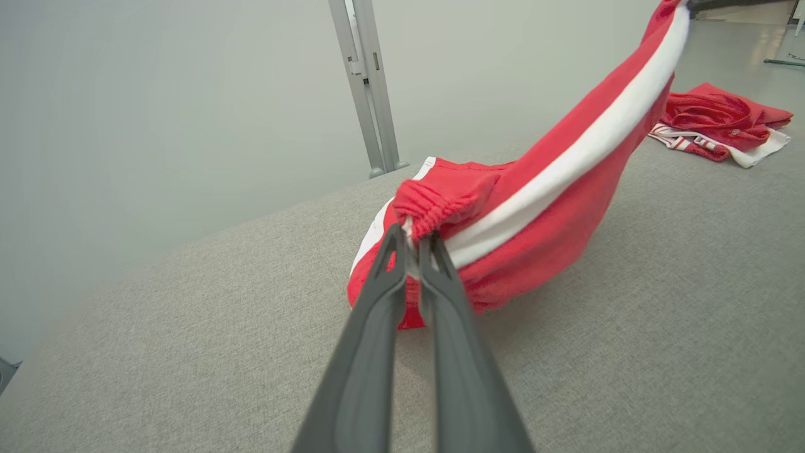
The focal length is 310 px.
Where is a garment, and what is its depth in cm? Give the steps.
Pixel: (708, 111)
Edges: (718, 142), (734, 94)
Span in pixels = √((734 - 718)² + (142 - 94)²) = 51 px
Actual span ≈ 6.1 cm
Depth = focal length × actual span / span in pixels = 310 × 6.1 / 51 = 37.1 cm
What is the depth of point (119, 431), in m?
0.213
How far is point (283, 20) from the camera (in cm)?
57.7
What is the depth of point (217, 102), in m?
0.599
